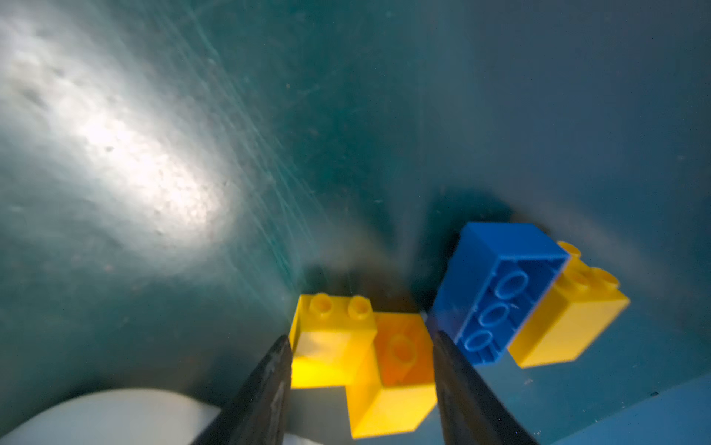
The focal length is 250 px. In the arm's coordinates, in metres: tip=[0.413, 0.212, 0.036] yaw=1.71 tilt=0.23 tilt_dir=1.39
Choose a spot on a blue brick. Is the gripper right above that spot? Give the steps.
Blue brick: at (507, 263)
Going straight down, the gripper lands at: (352, 341)
Offset right in the image ~ 0.056 m
Offset up in the image ~ 0.031 m
Image right, in the arm's axes = (cos(yaw), sin(yaw)) = (cos(1.71), sin(1.71)) = (-0.139, 0.990)
Image up, in the arm's axes = (-sin(yaw), cos(yaw)) = (-0.990, -0.139)
Move = offset right * image right + offset up * image up = 0.056 * (-0.139, 0.990) + 0.031 * (-0.990, -0.139) = (-0.038, 0.051) m
Goal = tip + move = (0.413, 0.212) + (-0.038, 0.051) = (0.375, 0.263) m
Length of the move = sqrt((-0.038)**2 + 0.051**2) = 0.064 m
Lined up (within 0.02 m)? 0.064 >= 0.02, so no
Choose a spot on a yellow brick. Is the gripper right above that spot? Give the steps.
Yellow brick: at (583, 302)
Going straight down, the gripper lands at: (352, 341)
Offset right in the image ~ 0.083 m
Offset up in the image ~ 0.018 m
Image right, in the arm's axes = (cos(yaw), sin(yaw)) = (cos(1.71), sin(1.71)) = (-0.139, 0.990)
Image up, in the arm's axes = (-sin(yaw), cos(yaw)) = (-0.990, -0.139)
Move = offset right * image right + offset up * image up = 0.083 * (-0.139, 0.990) + 0.018 * (-0.990, -0.139) = (-0.029, 0.080) m
Goal = tip + move = (0.413, 0.212) + (-0.029, 0.080) = (0.384, 0.292) m
Length of the move = sqrt((-0.029)**2 + 0.080**2) = 0.085 m
Lined up (within 0.02 m)? 0.085 >= 0.02, so no
